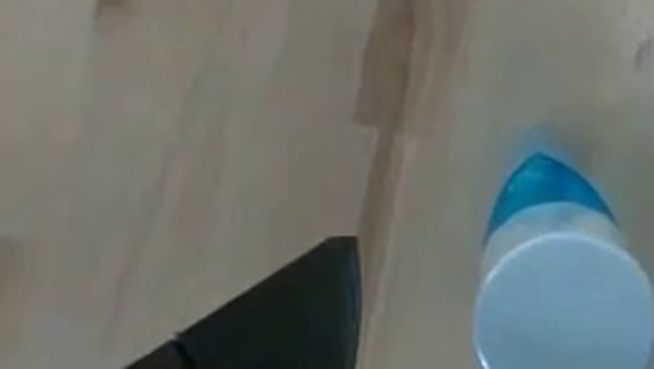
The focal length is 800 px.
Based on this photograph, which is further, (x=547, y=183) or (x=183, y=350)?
(x=547, y=183)

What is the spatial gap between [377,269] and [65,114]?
0.092 meters

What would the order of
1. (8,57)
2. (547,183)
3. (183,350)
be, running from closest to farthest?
(183,350), (547,183), (8,57)

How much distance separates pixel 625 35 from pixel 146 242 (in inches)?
5.35

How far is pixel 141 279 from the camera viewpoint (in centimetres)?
22.4

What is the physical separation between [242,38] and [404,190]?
0.189 feet

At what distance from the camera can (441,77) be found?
7.92 inches

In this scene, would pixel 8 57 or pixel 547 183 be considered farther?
pixel 8 57

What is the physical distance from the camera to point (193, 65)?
21.5cm

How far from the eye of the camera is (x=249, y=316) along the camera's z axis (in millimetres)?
84

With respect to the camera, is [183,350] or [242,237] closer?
[183,350]

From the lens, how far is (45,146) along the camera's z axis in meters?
0.226

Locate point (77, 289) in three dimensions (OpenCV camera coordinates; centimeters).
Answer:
(-6.5, 2.7, 22.8)

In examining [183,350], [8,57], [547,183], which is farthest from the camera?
[8,57]

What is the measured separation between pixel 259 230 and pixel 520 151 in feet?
0.233

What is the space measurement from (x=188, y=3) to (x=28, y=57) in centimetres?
4.5

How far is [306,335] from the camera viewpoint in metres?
0.083

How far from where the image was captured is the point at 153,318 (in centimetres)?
22.4

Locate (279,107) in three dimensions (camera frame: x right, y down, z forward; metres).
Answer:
(-0.012, -0.020, 0.211)

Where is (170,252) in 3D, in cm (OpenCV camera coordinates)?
(-4.0, 1.7, 22.1)

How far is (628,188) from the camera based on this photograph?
0.193m

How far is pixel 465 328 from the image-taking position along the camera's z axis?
206mm

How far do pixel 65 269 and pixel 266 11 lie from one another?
0.286 feet
